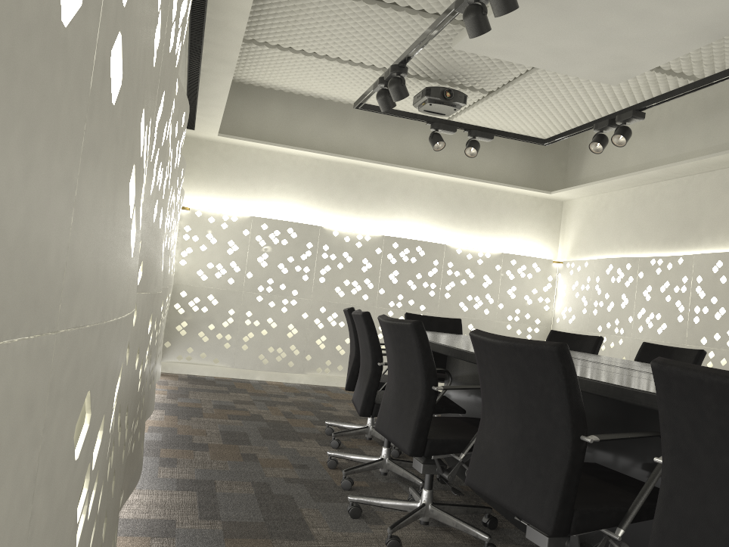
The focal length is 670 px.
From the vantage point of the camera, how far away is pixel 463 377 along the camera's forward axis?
11.2 ft

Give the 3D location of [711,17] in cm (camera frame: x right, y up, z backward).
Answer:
(146, 108, -281)

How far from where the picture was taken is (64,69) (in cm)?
34

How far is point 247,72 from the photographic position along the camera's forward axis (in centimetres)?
533

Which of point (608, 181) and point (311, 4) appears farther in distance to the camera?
point (608, 181)

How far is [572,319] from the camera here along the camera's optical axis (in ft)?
20.7

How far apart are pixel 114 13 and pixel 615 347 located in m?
5.63

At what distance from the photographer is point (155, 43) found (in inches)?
33.8

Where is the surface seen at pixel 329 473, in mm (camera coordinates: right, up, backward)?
(-160, -910, -3063)

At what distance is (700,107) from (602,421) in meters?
3.73

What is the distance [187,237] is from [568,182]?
3.71 m

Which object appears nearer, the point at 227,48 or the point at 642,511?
the point at 642,511

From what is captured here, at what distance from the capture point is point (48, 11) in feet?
0.99

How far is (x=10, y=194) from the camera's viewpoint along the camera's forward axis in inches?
11.6

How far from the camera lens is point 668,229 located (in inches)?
205

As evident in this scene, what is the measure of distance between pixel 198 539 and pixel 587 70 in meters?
2.95

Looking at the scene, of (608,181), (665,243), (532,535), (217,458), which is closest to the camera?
(532,535)

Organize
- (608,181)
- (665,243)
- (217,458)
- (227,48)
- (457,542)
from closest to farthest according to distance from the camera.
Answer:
1. (457,542)
2. (217,458)
3. (227,48)
4. (665,243)
5. (608,181)

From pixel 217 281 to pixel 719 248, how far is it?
3848 mm

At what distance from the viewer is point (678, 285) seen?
4.93m

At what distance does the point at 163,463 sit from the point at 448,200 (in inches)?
163

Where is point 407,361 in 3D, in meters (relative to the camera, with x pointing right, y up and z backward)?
(0.15, -0.30, -2.30)

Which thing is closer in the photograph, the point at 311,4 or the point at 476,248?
the point at 311,4
